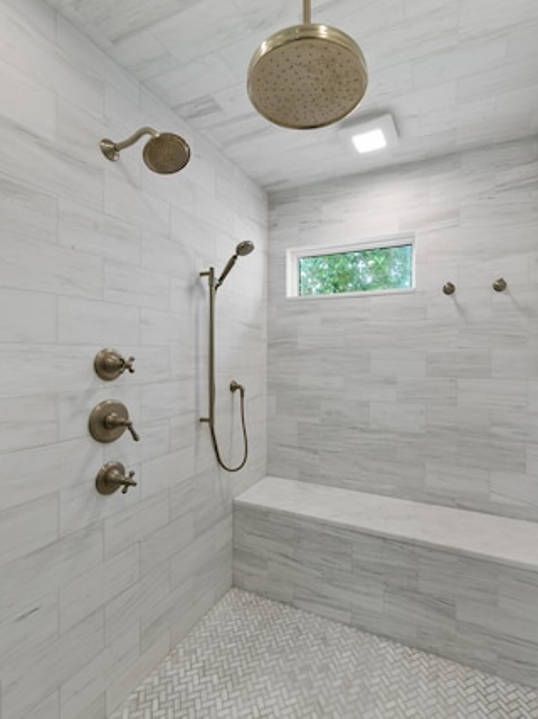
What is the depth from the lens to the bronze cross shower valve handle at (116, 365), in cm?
126.1
